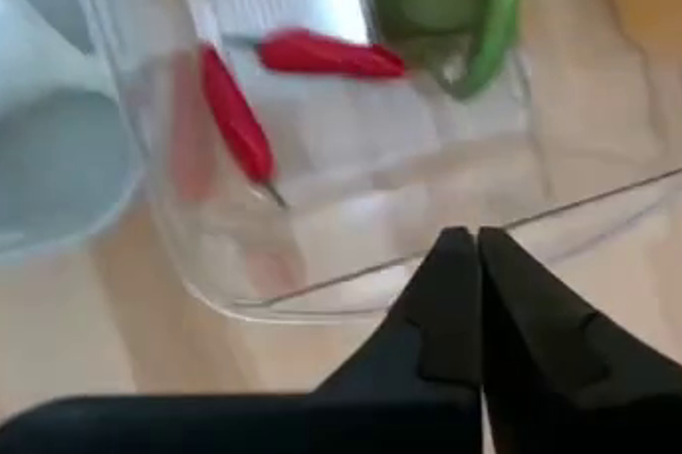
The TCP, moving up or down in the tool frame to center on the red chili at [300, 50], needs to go 0.5 centimeters up.
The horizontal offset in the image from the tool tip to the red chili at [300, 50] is 5.3 centimeters left.
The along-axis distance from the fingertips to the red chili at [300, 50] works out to 14.6 centimeters.
